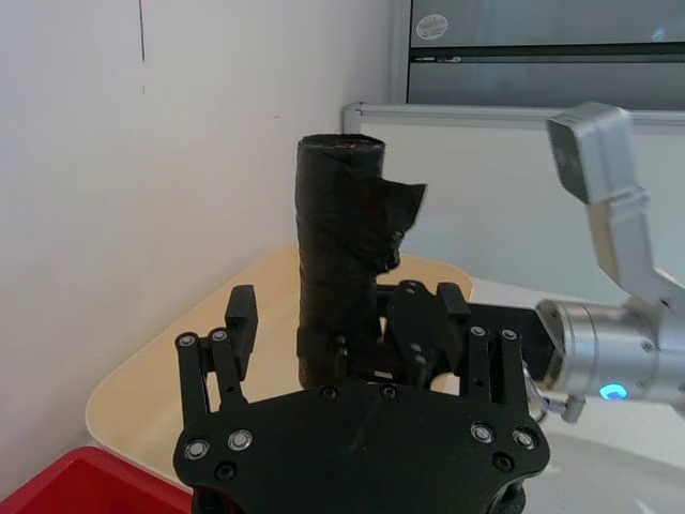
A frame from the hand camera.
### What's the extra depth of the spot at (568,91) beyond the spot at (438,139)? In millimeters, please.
around 172 mm

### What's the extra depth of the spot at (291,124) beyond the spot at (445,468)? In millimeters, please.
around 482 mm

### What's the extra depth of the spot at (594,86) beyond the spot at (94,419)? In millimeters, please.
around 554 mm

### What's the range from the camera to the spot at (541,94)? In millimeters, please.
around 918 mm

